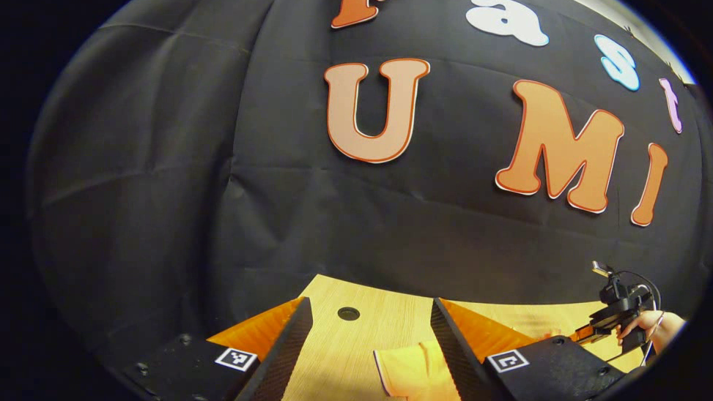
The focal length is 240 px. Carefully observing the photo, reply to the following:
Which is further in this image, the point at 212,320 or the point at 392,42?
the point at 212,320

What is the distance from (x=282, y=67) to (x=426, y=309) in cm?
88.0

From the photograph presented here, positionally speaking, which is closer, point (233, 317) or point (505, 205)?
point (505, 205)

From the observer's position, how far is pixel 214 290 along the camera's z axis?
63.3 centimetres

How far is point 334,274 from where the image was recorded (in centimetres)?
72.5

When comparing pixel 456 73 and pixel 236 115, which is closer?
pixel 456 73

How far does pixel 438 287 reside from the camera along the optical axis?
620mm

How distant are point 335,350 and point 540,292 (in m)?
0.626

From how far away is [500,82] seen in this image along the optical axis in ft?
1.363

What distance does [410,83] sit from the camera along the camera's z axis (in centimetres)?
49.6

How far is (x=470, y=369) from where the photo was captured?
65 millimetres

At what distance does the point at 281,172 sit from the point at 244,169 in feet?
0.385

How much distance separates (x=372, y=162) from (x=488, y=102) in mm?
340

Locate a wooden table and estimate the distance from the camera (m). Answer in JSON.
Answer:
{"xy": [330, 372], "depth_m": 0.325}

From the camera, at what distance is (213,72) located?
45.1 centimetres

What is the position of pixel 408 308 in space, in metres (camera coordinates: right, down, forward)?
(0.135, 0.329, 0.557)

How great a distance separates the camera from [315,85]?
0.610m

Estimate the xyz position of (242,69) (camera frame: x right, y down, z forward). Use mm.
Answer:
(-345, -436, 529)
